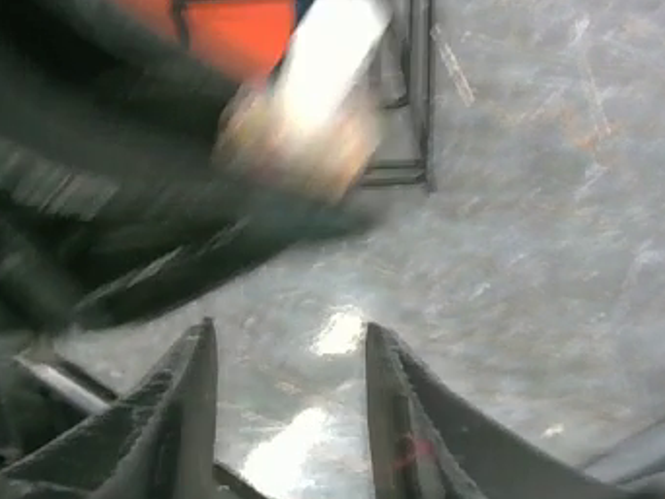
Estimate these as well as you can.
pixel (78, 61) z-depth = 174 millimeters
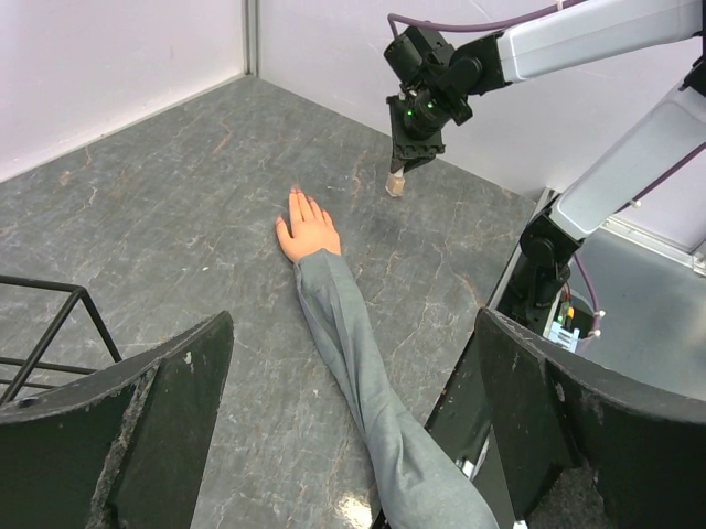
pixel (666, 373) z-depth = 590 millimeters
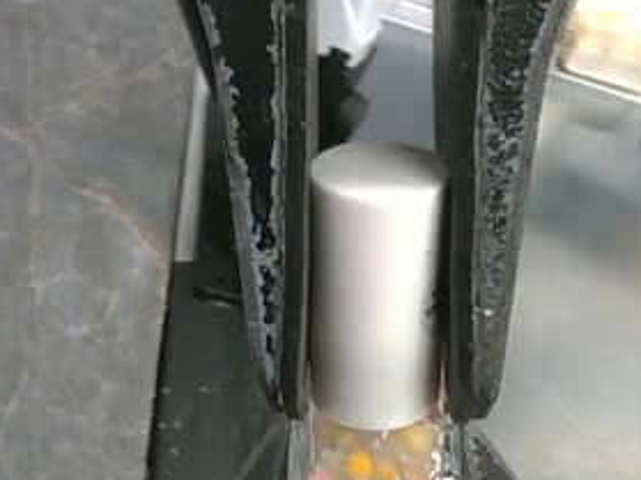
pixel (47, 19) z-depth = 675 millimeters
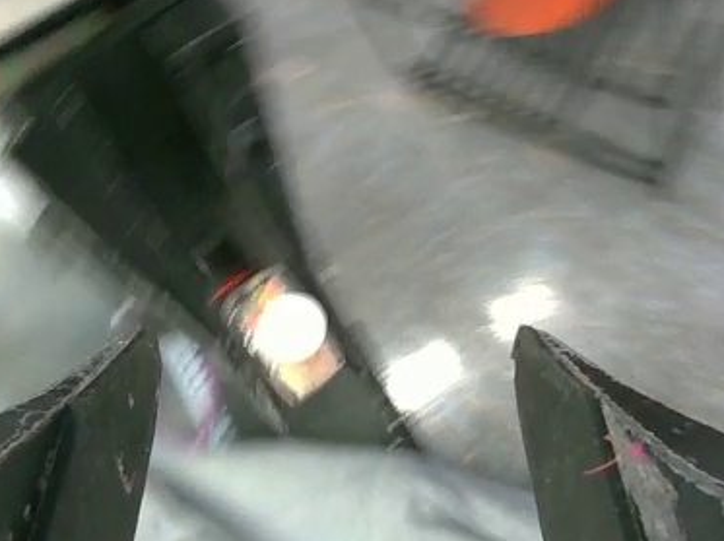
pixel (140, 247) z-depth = 198 millimeters
